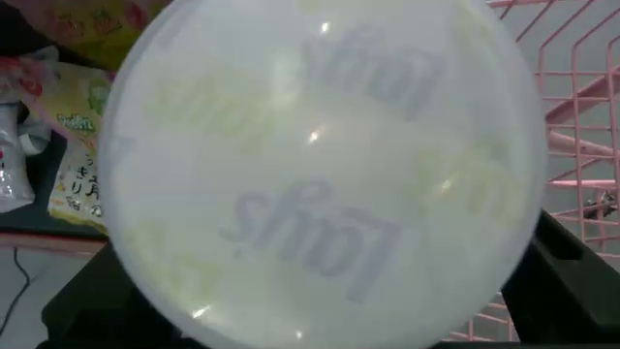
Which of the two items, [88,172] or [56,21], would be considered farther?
[88,172]

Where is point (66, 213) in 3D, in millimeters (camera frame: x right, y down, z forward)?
(-328, 54, 430)

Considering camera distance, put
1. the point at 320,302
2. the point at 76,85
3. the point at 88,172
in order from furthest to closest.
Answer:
the point at 88,172
the point at 76,85
the point at 320,302

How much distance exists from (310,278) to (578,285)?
62 mm

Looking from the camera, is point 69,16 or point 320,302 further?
point 69,16

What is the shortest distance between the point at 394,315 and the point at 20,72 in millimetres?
347

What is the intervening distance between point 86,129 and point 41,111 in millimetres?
66

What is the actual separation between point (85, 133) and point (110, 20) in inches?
3.99

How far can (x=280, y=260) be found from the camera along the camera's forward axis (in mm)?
48

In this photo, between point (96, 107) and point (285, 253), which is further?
point (96, 107)

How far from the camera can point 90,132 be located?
0.893 feet

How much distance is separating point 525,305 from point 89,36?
1.189ft

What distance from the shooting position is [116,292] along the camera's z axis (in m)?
0.07

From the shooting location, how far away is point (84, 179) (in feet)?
1.39

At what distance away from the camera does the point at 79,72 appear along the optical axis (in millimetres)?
230

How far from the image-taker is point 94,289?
2.65 inches

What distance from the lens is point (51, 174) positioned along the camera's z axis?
0.47 meters

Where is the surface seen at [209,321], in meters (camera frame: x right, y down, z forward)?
(-0.014, 0.021, 0.046)

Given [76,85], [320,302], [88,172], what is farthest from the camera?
[88,172]

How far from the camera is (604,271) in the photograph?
0.236ft

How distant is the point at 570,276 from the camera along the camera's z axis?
7.0 centimetres

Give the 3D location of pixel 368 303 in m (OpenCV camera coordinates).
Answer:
(0.009, 0.020, 0.048)

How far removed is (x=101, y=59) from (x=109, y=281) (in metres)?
0.30
